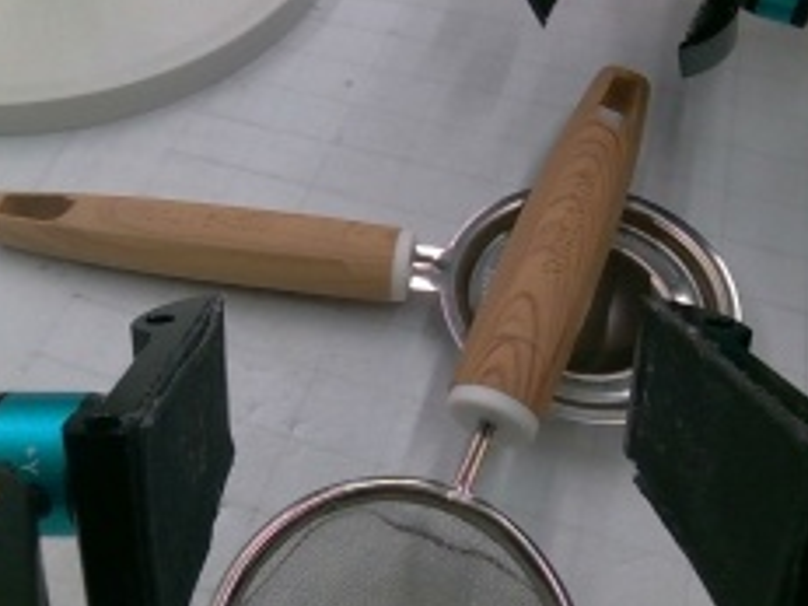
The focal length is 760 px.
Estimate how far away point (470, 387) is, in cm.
15.8
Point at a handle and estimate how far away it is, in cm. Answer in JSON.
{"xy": [292, 253], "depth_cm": 19.2}
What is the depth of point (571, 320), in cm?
17.1
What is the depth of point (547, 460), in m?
0.181
